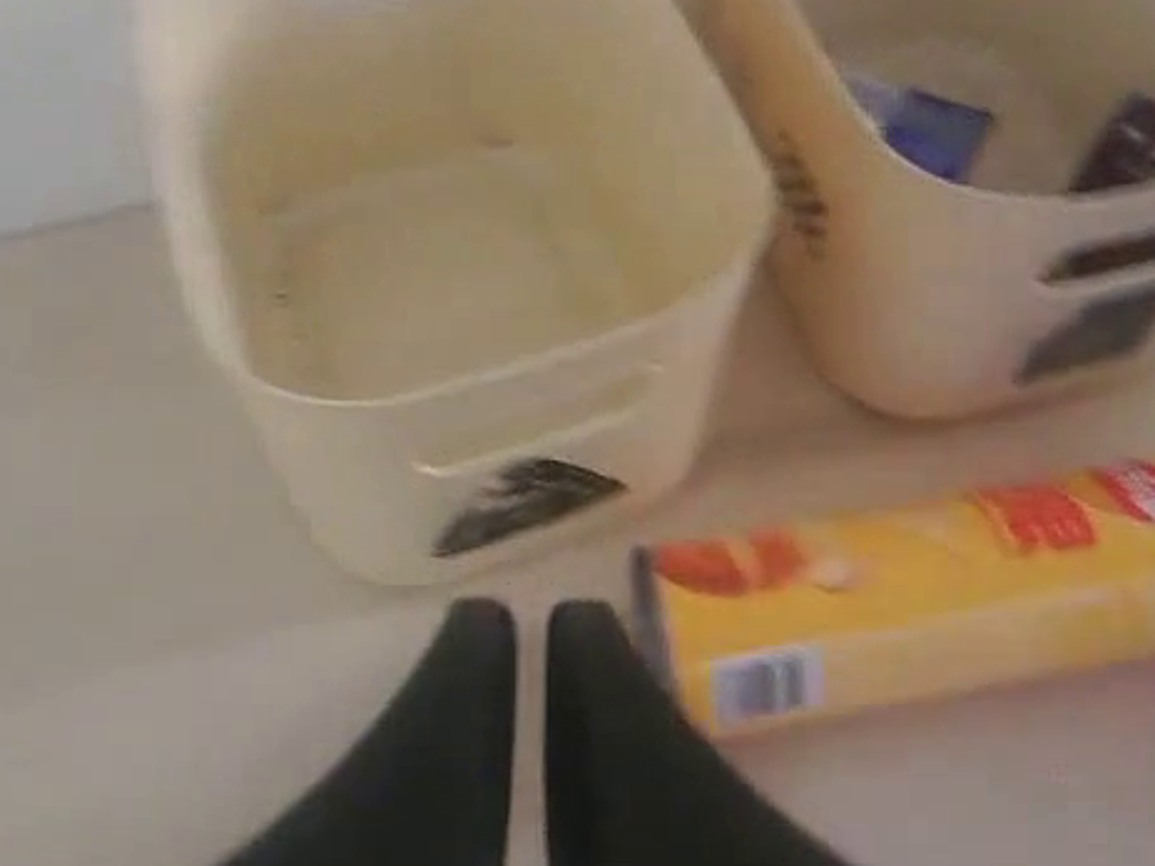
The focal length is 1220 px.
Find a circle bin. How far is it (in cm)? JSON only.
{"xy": [464, 185], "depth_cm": 61.1}
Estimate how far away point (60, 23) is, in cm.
52.0
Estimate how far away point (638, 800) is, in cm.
8.0
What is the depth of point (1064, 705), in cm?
43.7
